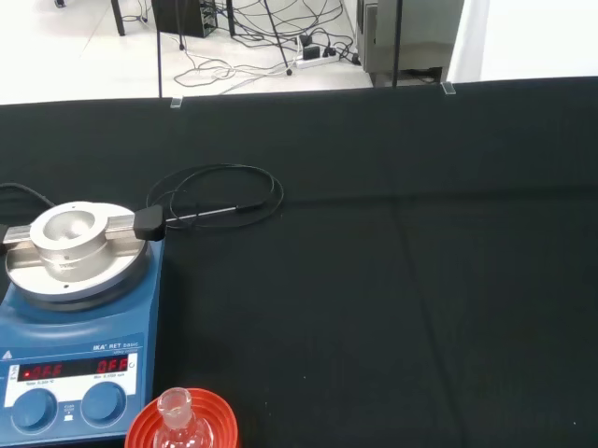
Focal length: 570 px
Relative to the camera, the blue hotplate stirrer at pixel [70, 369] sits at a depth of 53.8 centimetres.
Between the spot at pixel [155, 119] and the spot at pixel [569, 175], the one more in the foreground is the spot at pixel [569, 175].
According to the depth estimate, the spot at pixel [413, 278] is 68.2 centimetres from the camera.
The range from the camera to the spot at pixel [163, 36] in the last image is 300.2 centimetres.
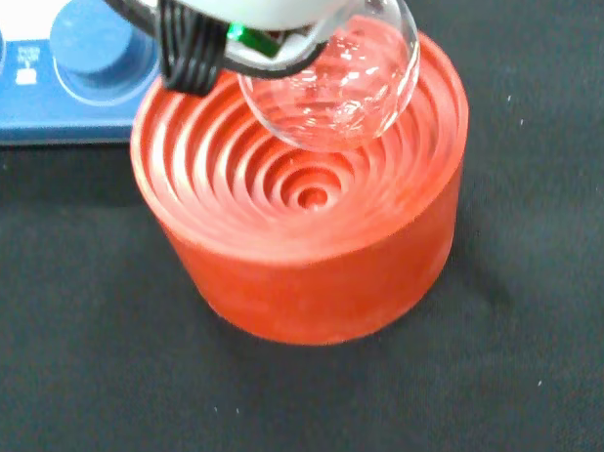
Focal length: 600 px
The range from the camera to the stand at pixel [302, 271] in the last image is 14.4 centimetres.
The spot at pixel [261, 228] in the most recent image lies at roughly 16.5 centimetres from the camera.
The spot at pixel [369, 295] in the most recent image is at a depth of 16.1 centimetres.
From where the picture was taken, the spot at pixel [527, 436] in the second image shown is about 15.9 centimetres away.
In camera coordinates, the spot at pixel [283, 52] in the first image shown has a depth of 283.3 centimetres.
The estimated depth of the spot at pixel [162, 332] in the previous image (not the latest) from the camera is 62.5 centimetres.
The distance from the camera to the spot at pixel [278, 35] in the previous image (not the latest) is 300.5 centimetres.
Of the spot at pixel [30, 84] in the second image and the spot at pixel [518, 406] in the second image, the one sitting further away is the spot at pixel [30, 84] in the second image.
